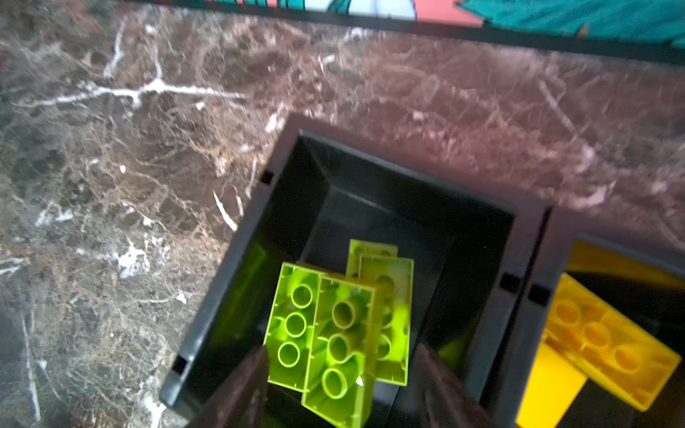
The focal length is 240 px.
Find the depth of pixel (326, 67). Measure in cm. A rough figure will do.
21
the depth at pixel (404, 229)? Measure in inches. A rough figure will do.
7
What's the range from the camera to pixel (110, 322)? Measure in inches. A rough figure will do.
8
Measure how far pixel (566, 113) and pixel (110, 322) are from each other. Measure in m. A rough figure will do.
0.40
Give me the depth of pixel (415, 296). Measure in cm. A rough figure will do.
16
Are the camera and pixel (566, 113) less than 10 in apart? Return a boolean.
True
